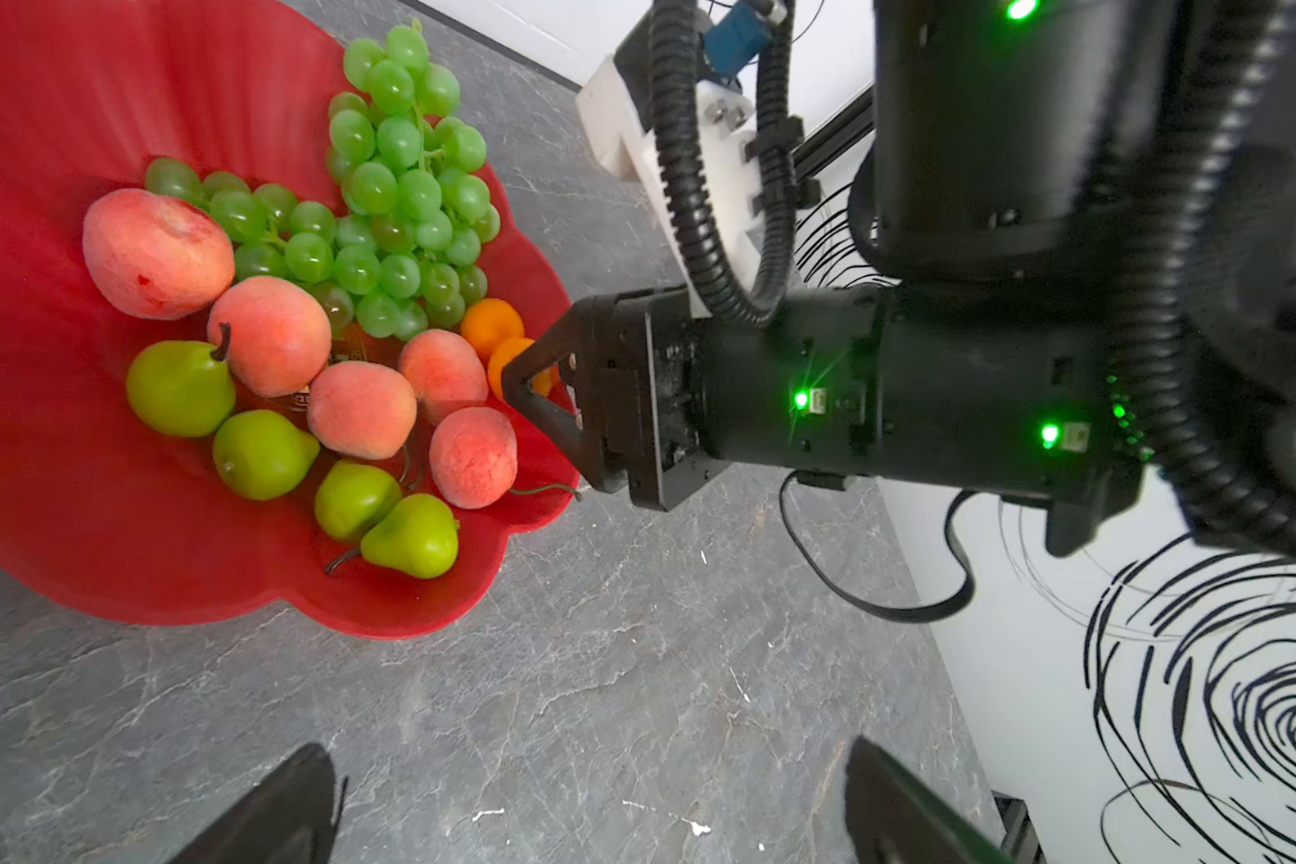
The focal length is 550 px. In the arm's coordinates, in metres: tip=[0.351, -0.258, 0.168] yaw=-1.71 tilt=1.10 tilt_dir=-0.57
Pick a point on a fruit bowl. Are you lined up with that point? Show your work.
Fruit bowl: at (26, 107)
Going straight down, the gripper lands at: (320, 759)
Error right in the picture ≈ -0.141 m
Error up in the picture ≈ 0.180 m
Picture right, in the arm's axes = (cos(yaw), sin(yaw)) = (cos(-1.71), sin(-1.71)) = (-0.139, -0.990)
Picture up, in the arm's axes = (-sin(yaw), cos(yaw)) = (0.990, -0.139)
Move = error right × picture right + error up × picture up = -0.141 × (-0.139, -0.990) + 0.180 × (0.990, -0.139) = (0.198, 0.115) m
Goal = tip + move = (0.351, -0.258) + (0.198, 0.115) = (0.549, -0.143) m
Distance to move = √(0.198² + 0.115²) = 0.229 m
Lined up (within 0.02 m)? 0.229 ≥ 0.02, so no
